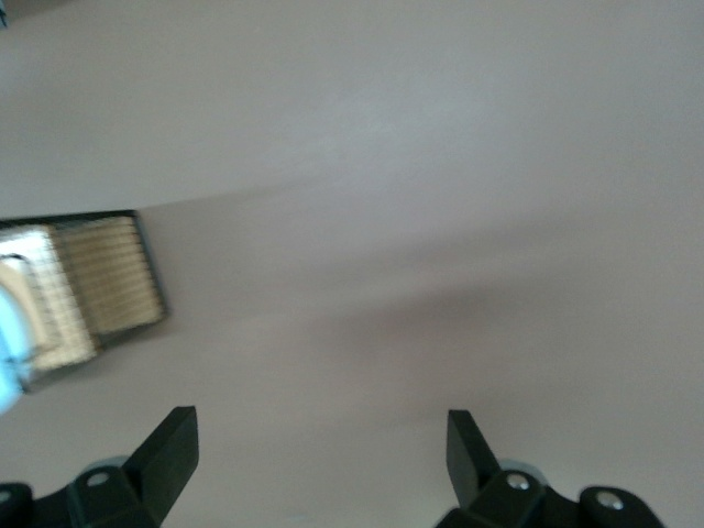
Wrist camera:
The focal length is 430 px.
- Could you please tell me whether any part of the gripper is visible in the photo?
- Yes, it is.
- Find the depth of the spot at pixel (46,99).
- About 57.7 centimetres.
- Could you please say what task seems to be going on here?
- The open gripper is held over a mostly bare, pale surface and isn't holding anything, so the exact task isn't clear.
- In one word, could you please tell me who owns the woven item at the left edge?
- Unknown
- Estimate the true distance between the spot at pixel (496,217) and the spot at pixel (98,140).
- It comes to 54.6 centimetres.
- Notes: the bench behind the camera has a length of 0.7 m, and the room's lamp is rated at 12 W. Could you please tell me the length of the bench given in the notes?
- The notes give the bench's length as 0.7 m.
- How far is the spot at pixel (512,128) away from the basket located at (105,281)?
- Best guess: 53.8 centimetres.
